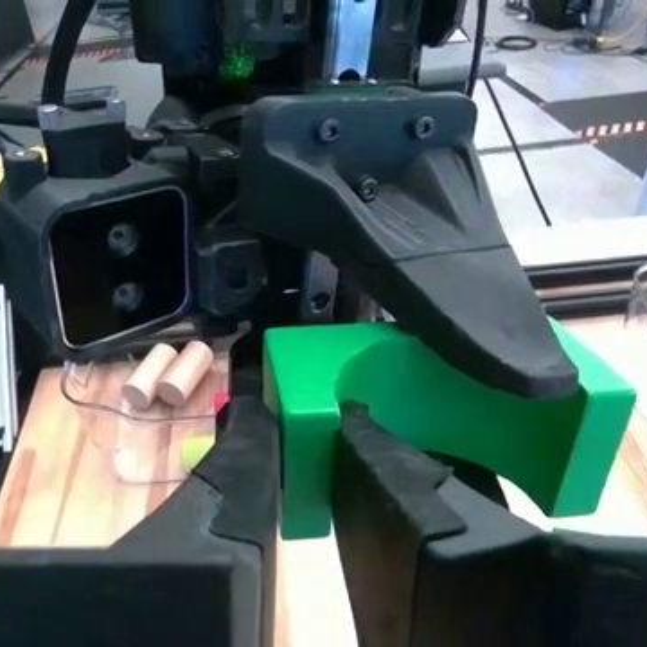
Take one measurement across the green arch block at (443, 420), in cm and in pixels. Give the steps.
Physical size ≈ 6.1 cm
Opposite edges: (282, 434), (633, 404)
Apparent size = √((633 - 282)² + (434 - 404)²) = 352 px
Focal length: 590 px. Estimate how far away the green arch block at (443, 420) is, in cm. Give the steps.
Distance = focal length × physical size / apparent size = 590 × 6.1 / 352 = 10.2 cm
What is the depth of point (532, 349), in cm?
10.2
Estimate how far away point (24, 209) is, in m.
0.145
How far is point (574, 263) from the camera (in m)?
0.636
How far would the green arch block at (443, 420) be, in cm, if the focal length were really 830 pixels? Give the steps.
Distance = focal length × physical size / apparent size = 830 × 6.1 / 352 = 14.4 cm
